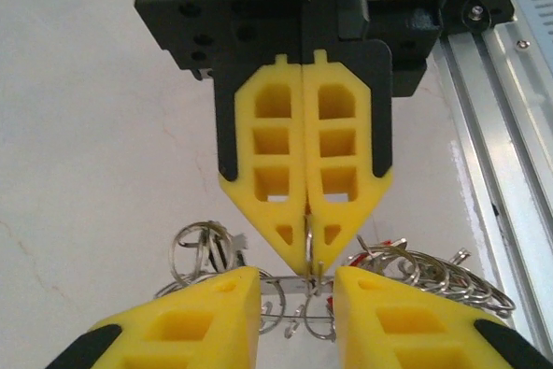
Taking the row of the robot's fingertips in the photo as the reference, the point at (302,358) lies below it.
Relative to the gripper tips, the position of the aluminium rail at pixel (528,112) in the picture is higher.
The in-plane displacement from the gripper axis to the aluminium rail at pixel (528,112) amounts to 19.1 cm to the right and 3.0 cm down.
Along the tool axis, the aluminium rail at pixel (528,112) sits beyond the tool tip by 21.3 cm.
